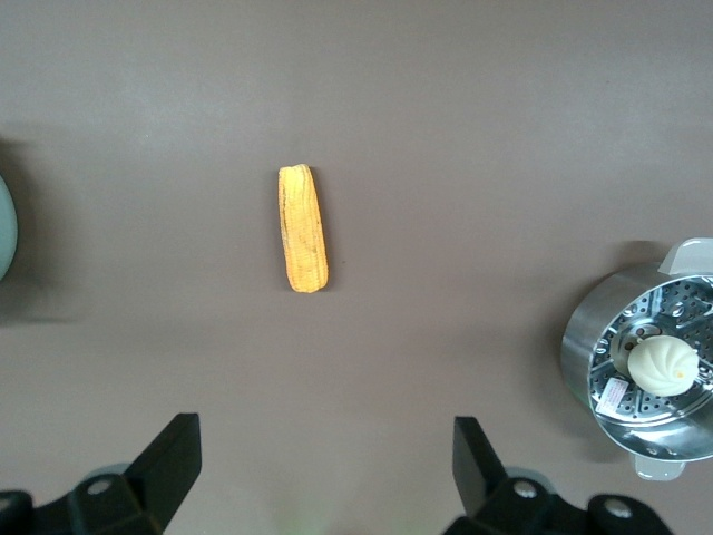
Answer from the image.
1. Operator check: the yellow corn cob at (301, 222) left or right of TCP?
Left!
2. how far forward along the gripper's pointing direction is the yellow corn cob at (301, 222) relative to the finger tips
360 millimetres from the fingertips.
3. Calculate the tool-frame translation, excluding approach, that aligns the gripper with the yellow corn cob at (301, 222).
Move the gripper 55 millimetres to the left and 74 millimetres up.
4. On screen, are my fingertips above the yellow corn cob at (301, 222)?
No.
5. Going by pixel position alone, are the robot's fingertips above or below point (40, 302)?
The robot's fingertips appear below point (40, 302) in the photo.
